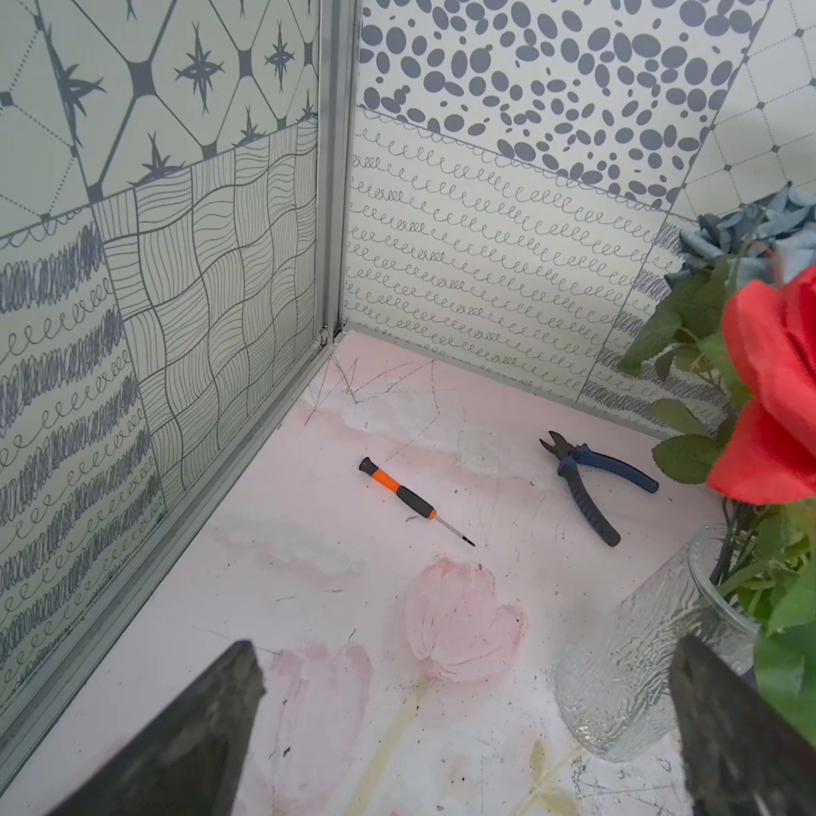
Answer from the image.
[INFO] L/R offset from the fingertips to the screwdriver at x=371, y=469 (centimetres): left: 10.0
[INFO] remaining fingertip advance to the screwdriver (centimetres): 34.7
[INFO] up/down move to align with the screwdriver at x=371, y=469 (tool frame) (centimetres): down: 19.4
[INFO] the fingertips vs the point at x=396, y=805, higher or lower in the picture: higher
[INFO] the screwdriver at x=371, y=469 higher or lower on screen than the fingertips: higher
